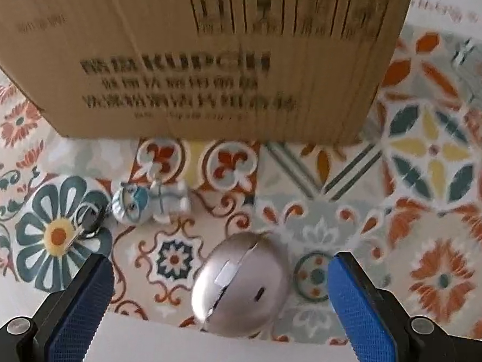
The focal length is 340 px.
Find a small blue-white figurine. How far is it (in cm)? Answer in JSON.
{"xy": [150, 204], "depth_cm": 20.6}
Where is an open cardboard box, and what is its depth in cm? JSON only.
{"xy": [199, 51], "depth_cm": 15.7}
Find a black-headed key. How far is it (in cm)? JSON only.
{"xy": [88, 223], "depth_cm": 21.7}
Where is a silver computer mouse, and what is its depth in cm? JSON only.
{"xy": [242, 293], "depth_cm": 16.9}
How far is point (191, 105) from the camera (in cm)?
20.2
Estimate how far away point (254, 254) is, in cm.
17.9
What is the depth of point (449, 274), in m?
0.180
